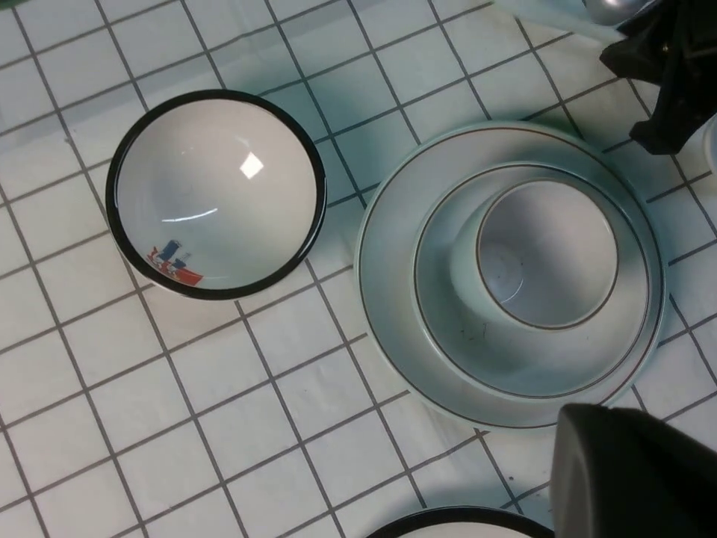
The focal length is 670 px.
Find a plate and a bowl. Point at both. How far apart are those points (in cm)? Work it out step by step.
Plate: at (488, 144), depth: about 40.0 cm
Bowl: at (216, 191), depth: about 37.9 cm
Gap in the image plane: about 16.0 cm
Depth gap = 40.0 - 37.9 = 2.1 cm
Total distance = sqrt(gap in the image plane^2 + depth gap^2) = sqrt(16.0^2 + 2.1^2) = 16.1 cm
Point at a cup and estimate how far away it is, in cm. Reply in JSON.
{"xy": [535, 258], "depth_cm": 37.6}
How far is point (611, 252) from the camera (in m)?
0.320
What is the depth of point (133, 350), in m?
0.383
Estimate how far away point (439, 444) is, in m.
0.383
